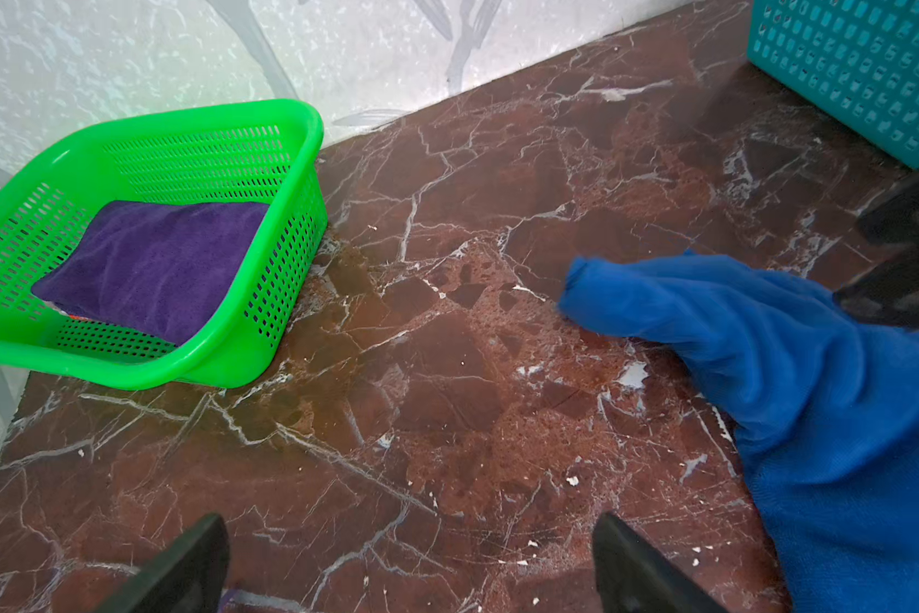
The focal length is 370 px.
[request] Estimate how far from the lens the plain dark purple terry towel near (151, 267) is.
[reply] Somewhere near 362 mm.
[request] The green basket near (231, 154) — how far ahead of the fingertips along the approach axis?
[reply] Something like 360 mm.
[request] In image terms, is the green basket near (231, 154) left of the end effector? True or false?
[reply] True.
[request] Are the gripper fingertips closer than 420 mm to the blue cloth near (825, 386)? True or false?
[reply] True.
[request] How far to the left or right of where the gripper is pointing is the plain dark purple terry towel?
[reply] 250 mm left, more or less.
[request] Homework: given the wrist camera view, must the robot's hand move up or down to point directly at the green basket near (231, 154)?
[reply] Camera frame says up.
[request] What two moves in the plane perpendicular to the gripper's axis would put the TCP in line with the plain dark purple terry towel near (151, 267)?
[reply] Move 250 mm left and 26 mm down.
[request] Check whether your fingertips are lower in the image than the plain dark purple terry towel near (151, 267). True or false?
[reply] True.
